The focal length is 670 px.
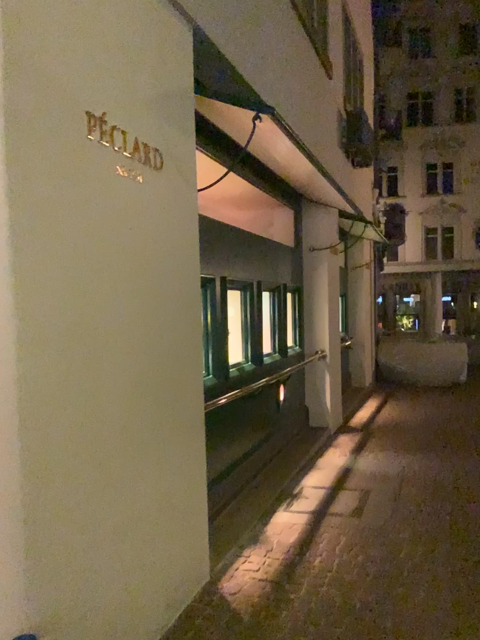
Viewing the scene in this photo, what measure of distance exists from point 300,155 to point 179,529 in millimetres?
2695

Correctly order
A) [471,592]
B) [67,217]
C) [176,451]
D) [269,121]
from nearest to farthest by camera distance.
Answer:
[67,217] < [176,451] < [471,592] < [269,121]

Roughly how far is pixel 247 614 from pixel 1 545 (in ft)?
5.17

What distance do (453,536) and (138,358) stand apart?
263 centimetres

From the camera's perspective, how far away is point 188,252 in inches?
140

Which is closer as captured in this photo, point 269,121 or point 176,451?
point 176,451

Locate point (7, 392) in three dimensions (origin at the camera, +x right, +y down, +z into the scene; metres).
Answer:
(-0.74, 0.23, 2.14)

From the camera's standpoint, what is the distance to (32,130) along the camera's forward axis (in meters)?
2.18

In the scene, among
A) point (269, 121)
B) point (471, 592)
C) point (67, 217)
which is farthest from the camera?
point (269, 121)

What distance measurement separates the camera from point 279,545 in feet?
13.6

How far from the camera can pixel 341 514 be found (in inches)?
184

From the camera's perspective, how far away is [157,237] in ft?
10.4

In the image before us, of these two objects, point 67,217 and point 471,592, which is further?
point 471,592

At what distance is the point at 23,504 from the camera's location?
2099mm

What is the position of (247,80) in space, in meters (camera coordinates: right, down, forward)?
(0.05, -1.55, 4.39)

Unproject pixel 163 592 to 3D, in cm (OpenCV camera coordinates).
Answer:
(-36, 127, 311)

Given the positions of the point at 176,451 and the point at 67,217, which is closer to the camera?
the point at 67,217

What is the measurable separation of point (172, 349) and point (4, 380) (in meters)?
1.29

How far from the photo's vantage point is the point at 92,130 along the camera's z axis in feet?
8.39

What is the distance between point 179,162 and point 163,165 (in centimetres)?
23

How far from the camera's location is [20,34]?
213cm

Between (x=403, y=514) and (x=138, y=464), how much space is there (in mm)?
2512

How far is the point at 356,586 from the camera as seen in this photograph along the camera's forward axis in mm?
3620
